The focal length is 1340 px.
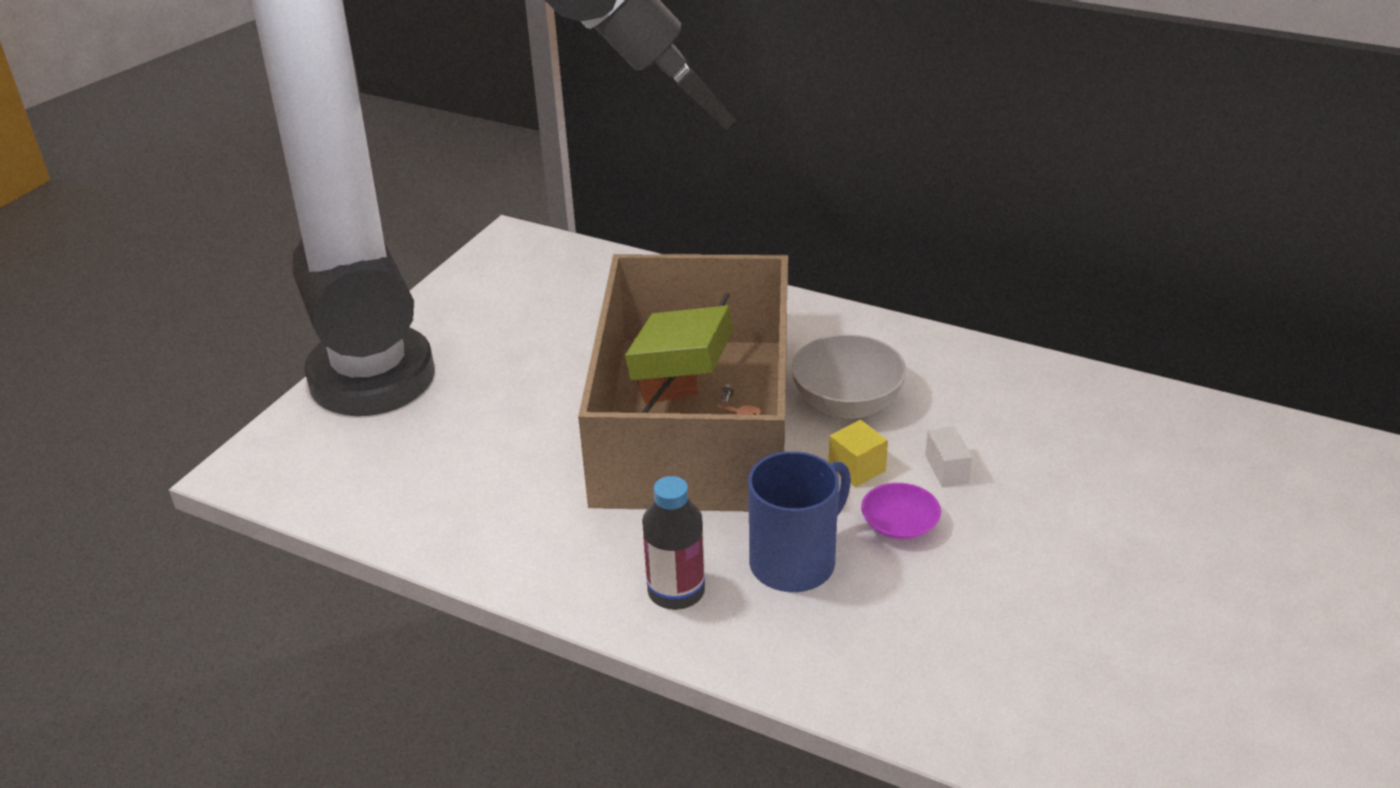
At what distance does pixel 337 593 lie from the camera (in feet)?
8.216

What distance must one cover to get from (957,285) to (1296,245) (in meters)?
0.428

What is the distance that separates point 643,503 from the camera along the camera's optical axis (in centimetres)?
136.1

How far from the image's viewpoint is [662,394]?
1498 millimetres

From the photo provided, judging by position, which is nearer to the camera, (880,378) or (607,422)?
(607,422)

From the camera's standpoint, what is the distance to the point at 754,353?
5.157 feet

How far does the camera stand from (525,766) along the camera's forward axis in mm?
2181

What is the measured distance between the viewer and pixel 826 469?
125.8 cm

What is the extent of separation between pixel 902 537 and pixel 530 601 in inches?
14.30

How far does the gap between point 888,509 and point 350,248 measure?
2.039 ft

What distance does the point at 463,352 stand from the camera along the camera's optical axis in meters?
1.595

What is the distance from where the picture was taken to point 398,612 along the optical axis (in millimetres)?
2461

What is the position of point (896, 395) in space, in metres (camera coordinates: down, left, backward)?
(0.002, -0.214, -1.457)

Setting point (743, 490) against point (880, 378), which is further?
point (880, 378)

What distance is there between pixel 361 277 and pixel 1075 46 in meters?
0.853

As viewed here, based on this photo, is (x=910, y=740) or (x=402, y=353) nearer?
(x=910, y=740)

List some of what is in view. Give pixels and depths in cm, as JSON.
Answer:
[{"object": "key", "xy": [741, 410], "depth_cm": 148.1}, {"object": "mug", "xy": [795, 534], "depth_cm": 122.2}]

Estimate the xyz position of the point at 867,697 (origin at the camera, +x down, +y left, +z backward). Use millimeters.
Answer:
(264, -146, -1166)
